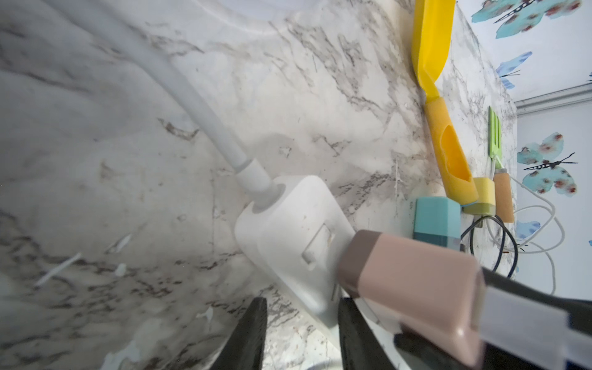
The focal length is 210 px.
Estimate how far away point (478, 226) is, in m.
0.303
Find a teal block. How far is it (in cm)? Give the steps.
Pixel: (437, 221)
Edge pixels: (414, 220), (460, 224)
Size in pixels = √((460 - 414)² + (224 - 220)²) = 46 px
Physical size ≈ 4.0 cm
Distance from the camera = focal length × physical size / size in pixels = 210 × 4.0 / 46 = 18.3 cm
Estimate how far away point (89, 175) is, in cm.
6.7
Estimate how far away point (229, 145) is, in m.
0.093
